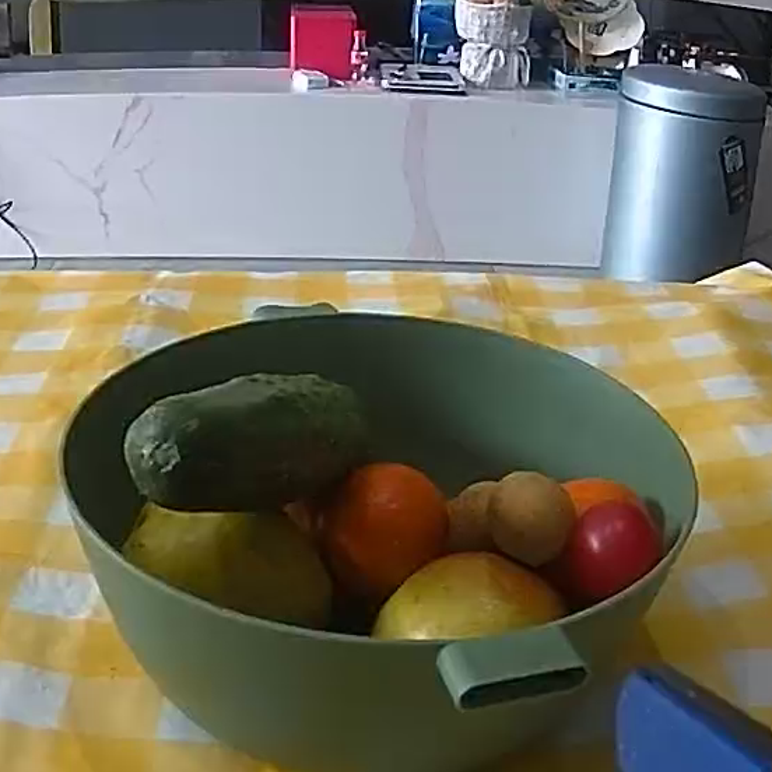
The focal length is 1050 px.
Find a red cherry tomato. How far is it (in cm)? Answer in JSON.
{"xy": [616, 547], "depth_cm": 29.0}
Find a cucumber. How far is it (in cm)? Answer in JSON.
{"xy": [258, 439], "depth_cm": 28.5}
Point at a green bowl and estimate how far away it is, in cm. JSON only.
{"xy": [459, 402], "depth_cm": 41.2}
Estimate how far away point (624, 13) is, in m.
1.85
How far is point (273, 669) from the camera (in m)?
0.26
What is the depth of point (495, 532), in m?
0.31
